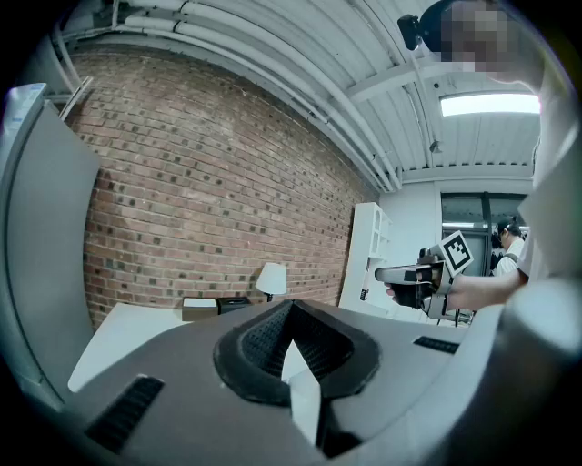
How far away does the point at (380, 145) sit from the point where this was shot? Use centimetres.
127.2 cm

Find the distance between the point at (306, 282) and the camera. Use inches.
49.8 in

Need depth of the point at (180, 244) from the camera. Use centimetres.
64.9 cm

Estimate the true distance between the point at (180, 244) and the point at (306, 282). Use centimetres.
107.2 cm

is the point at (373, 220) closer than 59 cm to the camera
No

